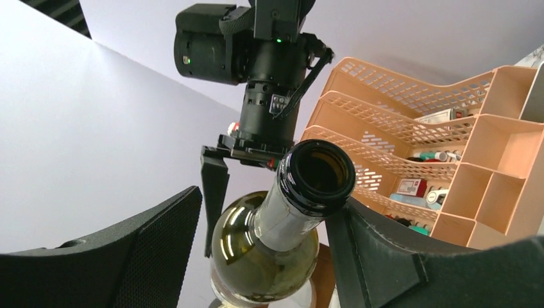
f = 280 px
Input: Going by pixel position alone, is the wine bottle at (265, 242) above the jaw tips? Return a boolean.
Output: False
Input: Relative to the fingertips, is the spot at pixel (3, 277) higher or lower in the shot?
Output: Lower
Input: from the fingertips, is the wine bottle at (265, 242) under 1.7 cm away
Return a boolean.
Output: False
